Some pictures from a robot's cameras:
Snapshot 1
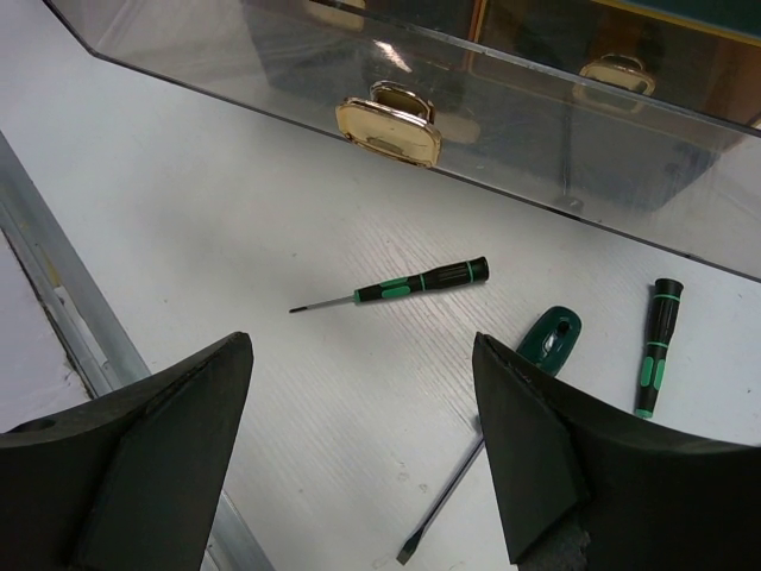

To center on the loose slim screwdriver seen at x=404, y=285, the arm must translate right.
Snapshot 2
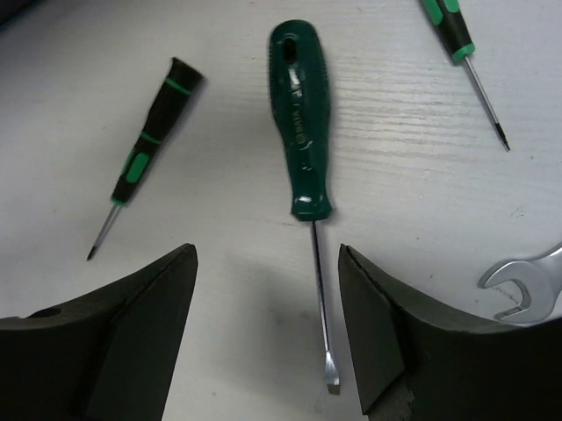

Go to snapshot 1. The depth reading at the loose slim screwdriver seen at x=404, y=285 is 335 millimetres.
